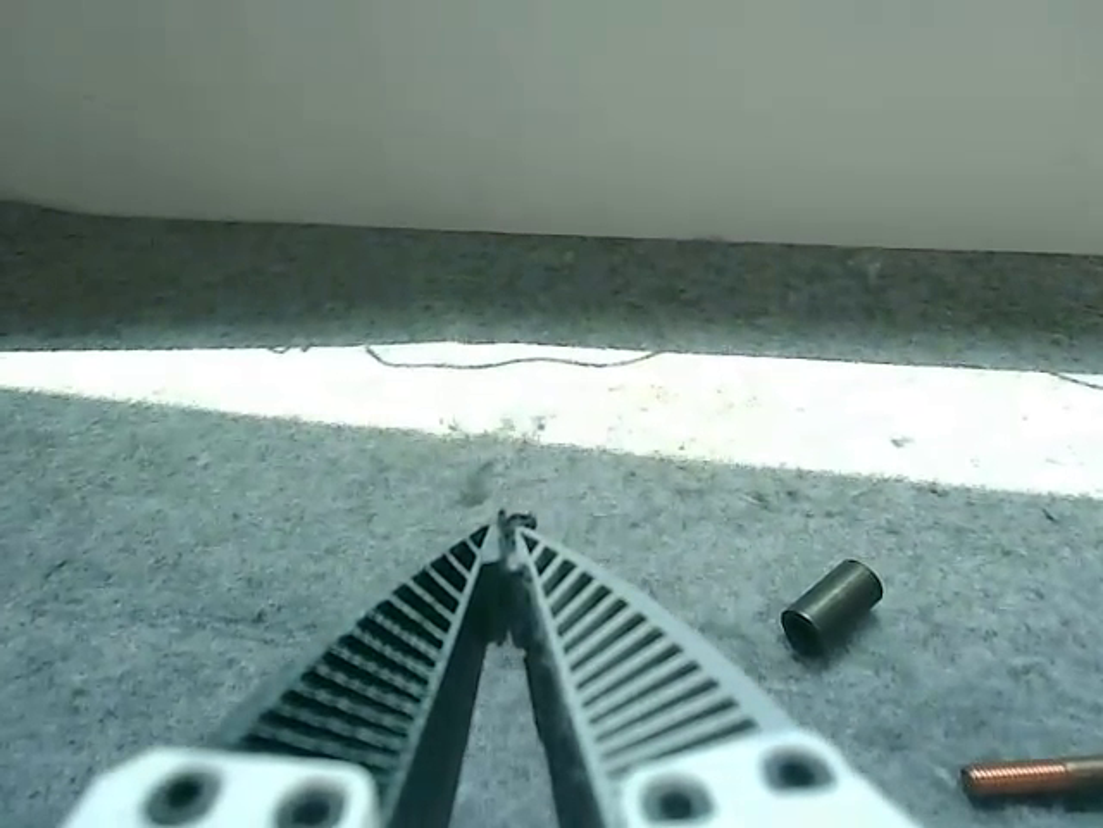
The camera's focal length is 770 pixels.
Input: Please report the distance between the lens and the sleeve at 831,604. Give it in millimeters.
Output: Roughly 264 mm.
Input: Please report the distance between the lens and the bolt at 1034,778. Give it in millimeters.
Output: Roughly 228 mm.
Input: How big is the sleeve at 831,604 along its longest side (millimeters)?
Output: I'd put the sleeve at 831,604 at 38 mm.
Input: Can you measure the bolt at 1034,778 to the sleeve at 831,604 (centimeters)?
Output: Around 7.3 cm, point to point.
